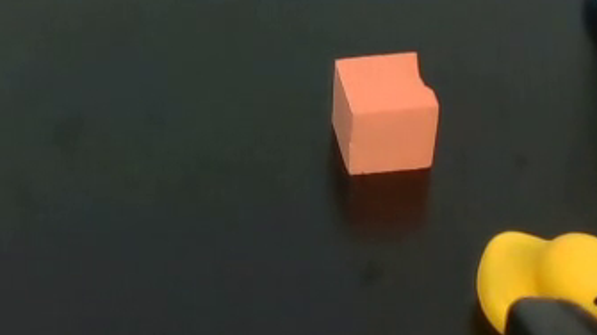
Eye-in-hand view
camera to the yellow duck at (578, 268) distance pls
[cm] The camera is 39.1cm from the yellow duck at (578, 268).
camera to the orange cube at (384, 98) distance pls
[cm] The camera is 47.4cm from the orange cube at (384, 98).
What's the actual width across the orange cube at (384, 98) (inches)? About 1.8in, judging by the image.
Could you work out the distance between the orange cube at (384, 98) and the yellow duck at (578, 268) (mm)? They're about 116mm apart.
